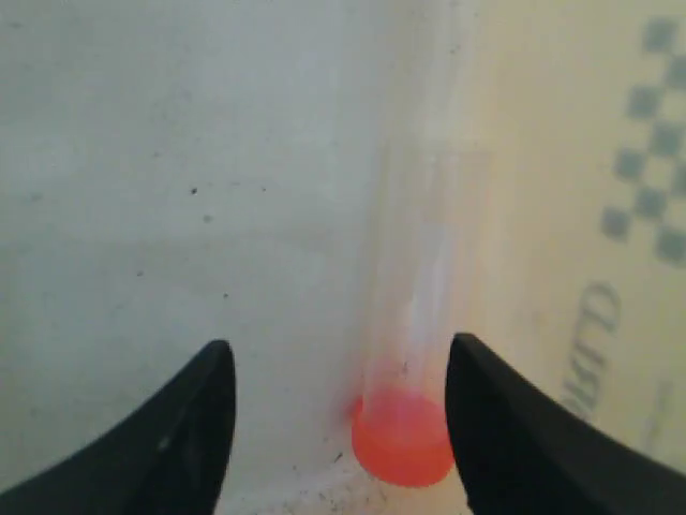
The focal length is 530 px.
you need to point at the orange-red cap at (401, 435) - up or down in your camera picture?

down

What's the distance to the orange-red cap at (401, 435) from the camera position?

16.8 cm

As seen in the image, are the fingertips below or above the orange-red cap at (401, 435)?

above

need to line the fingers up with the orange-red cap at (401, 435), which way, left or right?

right

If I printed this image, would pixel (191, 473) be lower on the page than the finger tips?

yes

